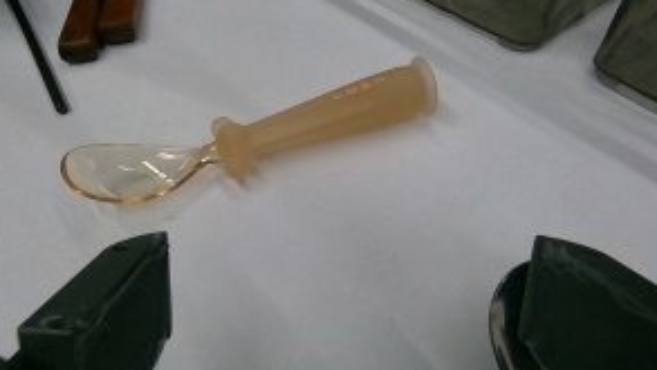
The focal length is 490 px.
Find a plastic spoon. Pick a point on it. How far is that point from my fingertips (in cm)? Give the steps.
Where the fingertips would meet: at (336, 253), depth: about 11.2 cm
Plastic spoon: at (115, 173), depth: about 17.4 cm
Forward = object depth - fingertip depth = 17.4 - 11.2 = 6.2 cm
Right of the fingertips: about -7.4 cm
Down from the fingertips: about -2.5 cm
Distance = sqrt(forward^2 + right^2 + down^2) = sqrt(6.2^2 + (-7.4)^2 + (-2.5)^2) = 10.0 cm
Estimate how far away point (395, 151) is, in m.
0.17
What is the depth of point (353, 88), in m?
0.17
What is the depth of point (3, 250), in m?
0.16
